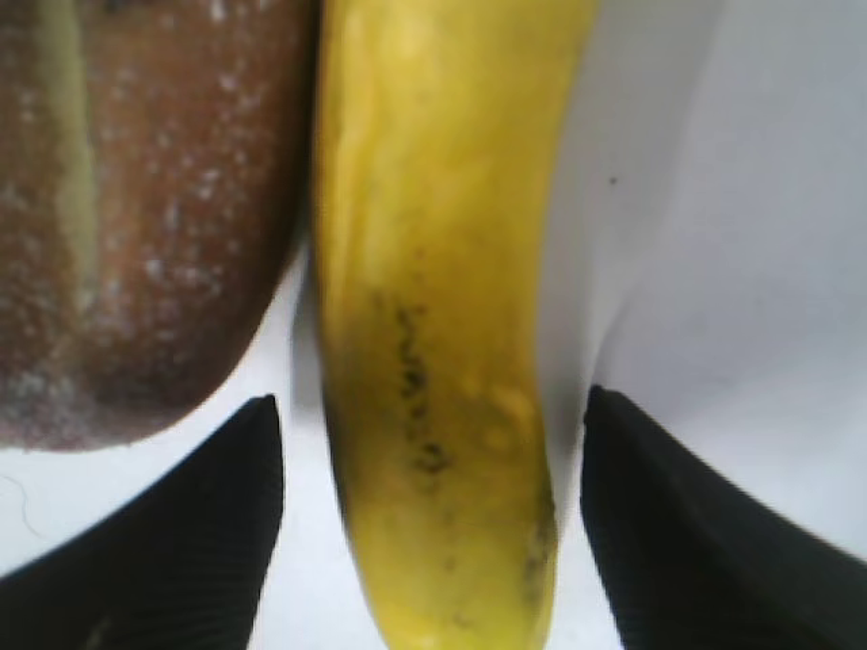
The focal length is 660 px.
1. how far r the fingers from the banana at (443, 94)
6.5cm
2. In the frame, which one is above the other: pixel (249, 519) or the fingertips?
the fingertips
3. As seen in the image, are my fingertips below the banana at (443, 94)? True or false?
true
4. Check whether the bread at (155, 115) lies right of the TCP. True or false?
false
